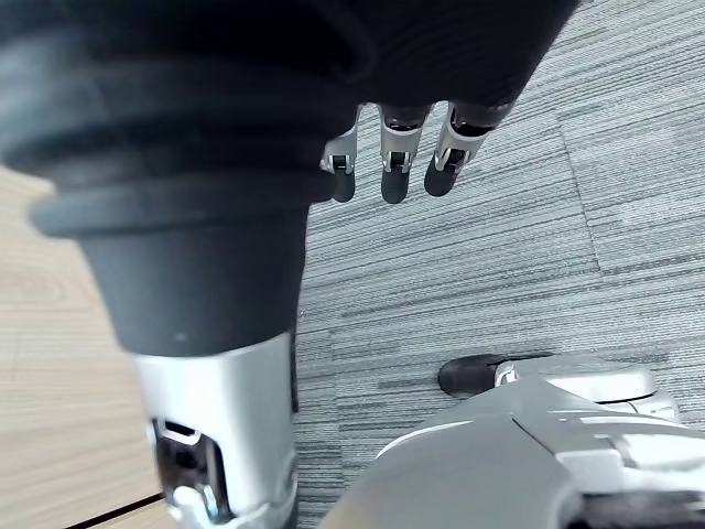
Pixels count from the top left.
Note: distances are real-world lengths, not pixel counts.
The estimated distance from the spot at (425, 256) to the spot at (187, 501) is 61.2 centimetres.
The depth of the spot at (425, 256) is 63.9 centimetres.
Checking the spot at (187, 501) against the spot at (611, 115), the farther from the camera turns out to be the spot at (611, 115).
Between the spot at (275, 342) and the spot at (381, 479), the one closer to the camera is the spot at (275, 342).
By my estimate, the spot at (421, 237) is 65.1 centimetres from the camera.
The spot at (595, 115) sits 56.2 centimetres from the camera.
The straight-line distance between the spot at (381, 479) and the spot at (275, 342) is 5.6 centimetres.
